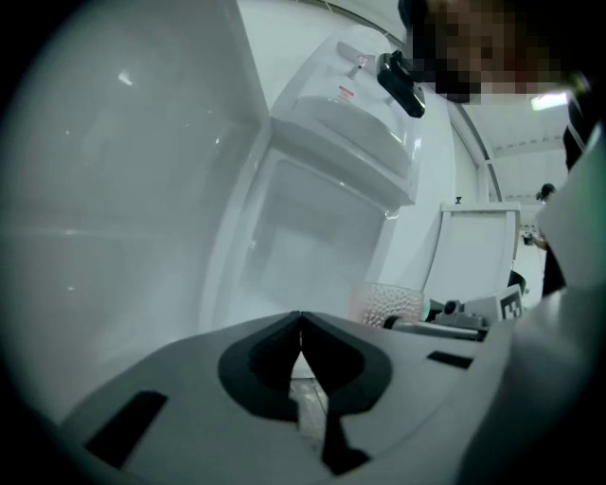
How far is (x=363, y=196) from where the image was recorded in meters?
0.24

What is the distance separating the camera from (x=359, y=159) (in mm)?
187

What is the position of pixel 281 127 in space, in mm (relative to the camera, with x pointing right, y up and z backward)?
(-28, 158, -165)

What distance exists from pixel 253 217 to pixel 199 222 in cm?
8.1

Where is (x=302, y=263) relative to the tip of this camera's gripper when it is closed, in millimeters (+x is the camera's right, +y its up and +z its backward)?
(-8, -1, -241)

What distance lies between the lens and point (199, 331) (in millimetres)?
155

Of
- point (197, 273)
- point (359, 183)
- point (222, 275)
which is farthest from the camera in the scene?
point (359, 183)

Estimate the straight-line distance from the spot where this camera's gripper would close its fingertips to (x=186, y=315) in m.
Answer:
0.17

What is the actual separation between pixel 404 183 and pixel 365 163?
0.09 meters

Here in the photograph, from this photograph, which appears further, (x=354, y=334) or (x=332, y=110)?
(x=332, y=110)

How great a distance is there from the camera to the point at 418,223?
66.7 cm

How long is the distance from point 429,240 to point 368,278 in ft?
2.64

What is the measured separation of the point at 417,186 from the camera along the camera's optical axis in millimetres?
229

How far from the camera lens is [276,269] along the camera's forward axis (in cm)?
34.6

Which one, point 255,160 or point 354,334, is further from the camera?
point 255,160

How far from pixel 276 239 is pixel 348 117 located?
0.28 m

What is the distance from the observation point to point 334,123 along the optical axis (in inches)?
6.38

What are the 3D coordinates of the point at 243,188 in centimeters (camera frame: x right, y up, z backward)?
(-7.4, 6.8, -16.7)

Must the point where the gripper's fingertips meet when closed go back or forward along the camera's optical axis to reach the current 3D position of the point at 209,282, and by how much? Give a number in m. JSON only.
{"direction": "forward", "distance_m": 0.049}

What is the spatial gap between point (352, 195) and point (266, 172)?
154 millimetres

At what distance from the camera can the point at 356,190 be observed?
0.785ft

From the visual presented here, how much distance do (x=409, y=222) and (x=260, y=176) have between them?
77.1 cm

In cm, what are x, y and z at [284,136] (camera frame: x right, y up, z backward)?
(-2.6, 15.5, -18.2)

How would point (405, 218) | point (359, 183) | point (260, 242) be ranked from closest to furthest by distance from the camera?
point (359, 183) < point (260, 242) < point (405, 218)

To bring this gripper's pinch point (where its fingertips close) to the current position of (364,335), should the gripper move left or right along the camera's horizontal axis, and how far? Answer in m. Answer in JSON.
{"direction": "right", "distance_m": 0.024}

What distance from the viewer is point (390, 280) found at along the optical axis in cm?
66.8

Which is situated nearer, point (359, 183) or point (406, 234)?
point (359, 183)
